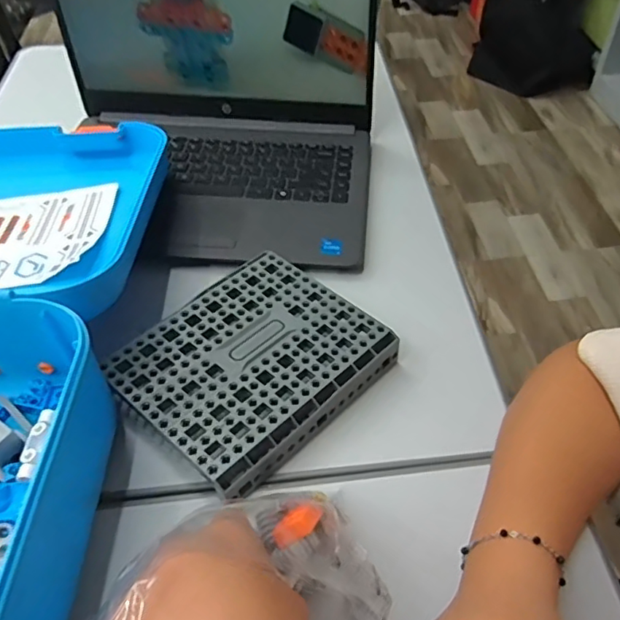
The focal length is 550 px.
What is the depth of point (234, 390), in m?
0.395
